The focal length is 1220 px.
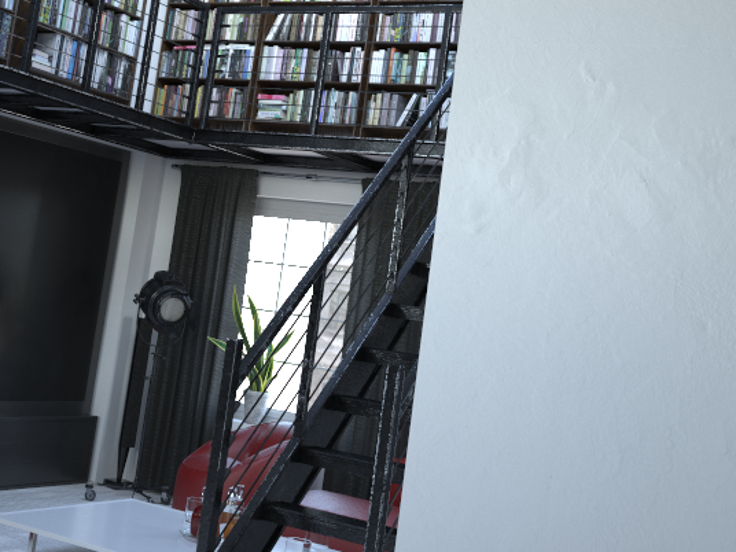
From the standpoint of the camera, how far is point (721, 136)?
269 cm

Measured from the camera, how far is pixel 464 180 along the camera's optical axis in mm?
2973

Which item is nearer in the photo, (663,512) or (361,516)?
(663,512)

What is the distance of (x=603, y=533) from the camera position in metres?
2.75

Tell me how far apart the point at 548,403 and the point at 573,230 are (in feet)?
1.31

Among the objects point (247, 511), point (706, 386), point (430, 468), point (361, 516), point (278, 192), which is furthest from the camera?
point (278, 192)

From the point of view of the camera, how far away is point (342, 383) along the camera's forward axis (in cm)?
442

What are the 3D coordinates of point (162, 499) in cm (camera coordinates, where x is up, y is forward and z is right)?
(-152, 849, -141)

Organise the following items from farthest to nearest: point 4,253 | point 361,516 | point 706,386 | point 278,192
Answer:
point 278,192 → point 4,253 → point 361,516 → point 706,386

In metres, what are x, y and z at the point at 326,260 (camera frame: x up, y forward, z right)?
(0.06, 4.20, -0.14)

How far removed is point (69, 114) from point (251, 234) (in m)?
1.77

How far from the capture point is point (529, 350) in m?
2.86

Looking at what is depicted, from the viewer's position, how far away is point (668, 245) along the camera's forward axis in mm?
2733

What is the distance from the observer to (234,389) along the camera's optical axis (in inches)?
149

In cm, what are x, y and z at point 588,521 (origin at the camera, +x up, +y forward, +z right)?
(-53, 277, 48)

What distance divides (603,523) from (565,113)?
93cm

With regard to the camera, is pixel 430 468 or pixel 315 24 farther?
pixel 315 24

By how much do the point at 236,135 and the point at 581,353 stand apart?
208 inches

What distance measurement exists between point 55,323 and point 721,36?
6579 millimetres

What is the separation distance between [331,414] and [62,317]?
4657 mm

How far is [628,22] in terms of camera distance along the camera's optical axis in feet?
9.23

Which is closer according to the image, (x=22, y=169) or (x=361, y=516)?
(x=361, y=516)

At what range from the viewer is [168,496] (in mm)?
8480
